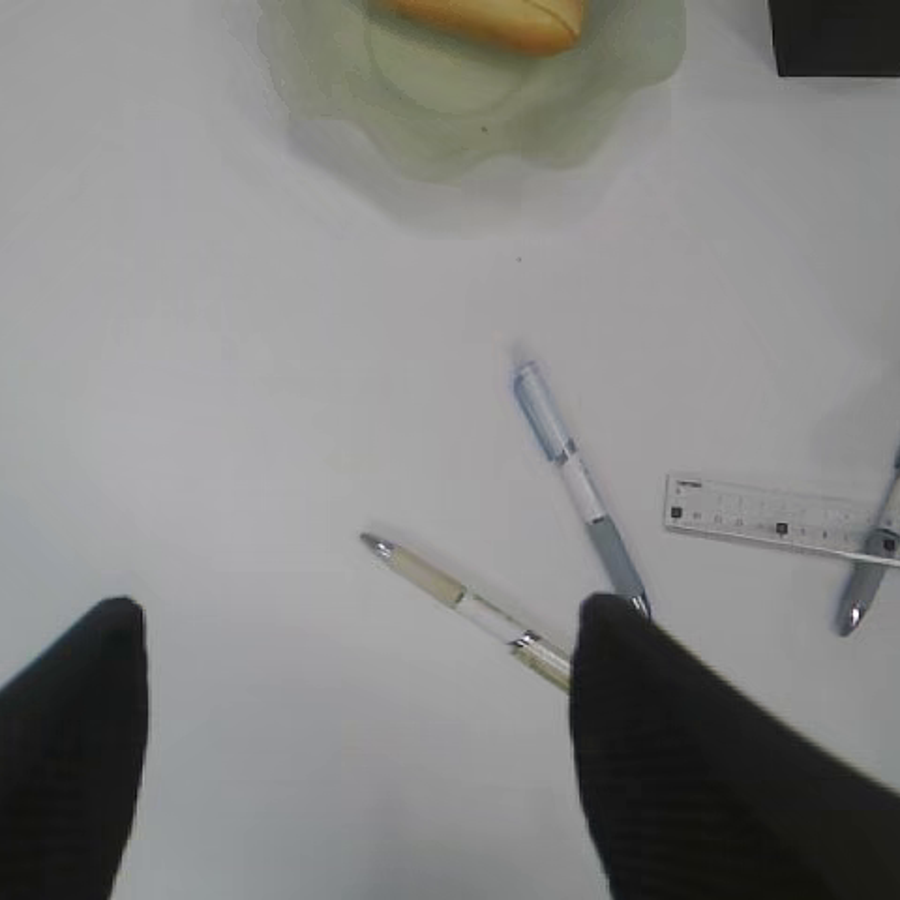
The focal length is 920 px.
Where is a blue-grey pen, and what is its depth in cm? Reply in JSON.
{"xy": [535, 398], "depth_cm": 46.1}
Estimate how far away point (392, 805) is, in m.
0.434
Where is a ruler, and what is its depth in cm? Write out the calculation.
Location: (805, 524)
Opposite edges: (800, 550), (808, 496)
Apparent size = sqrt((808 - 800)**2 + (550 - 496)**2) = 55 px
Physical size ~ 2.7 cm
Distance from the camera = focal length * physical size / apparent size = 920 * 2.7 / 55 = 45.2 cm
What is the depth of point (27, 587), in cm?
44.6
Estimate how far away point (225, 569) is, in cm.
45.0
